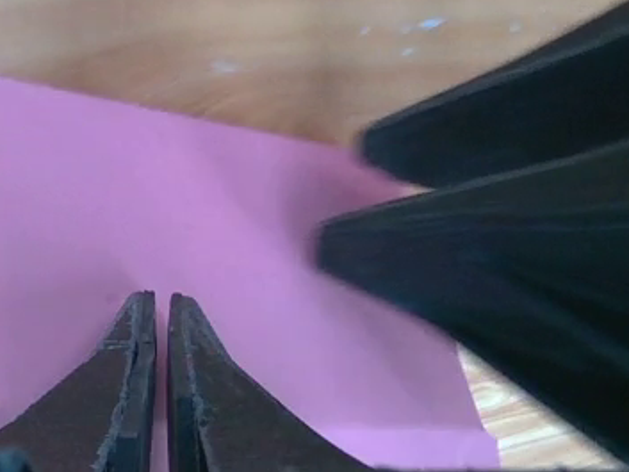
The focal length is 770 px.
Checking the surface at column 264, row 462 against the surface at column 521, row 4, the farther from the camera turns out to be the surface at column 521, row 4.
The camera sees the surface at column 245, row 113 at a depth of 23 cm.
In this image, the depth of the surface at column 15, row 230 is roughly 15 cm.
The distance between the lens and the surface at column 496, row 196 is 15 cm.
